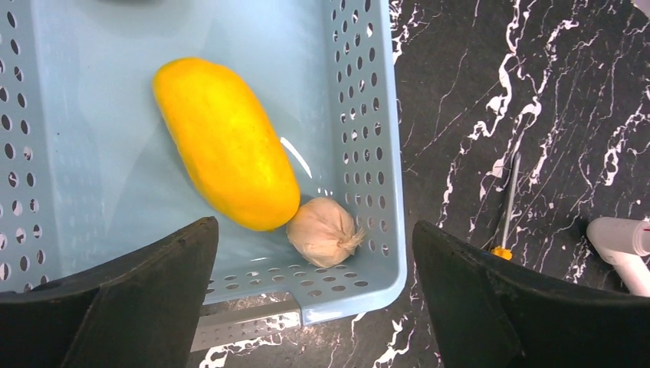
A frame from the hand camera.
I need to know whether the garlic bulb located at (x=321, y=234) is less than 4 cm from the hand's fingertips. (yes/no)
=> No.
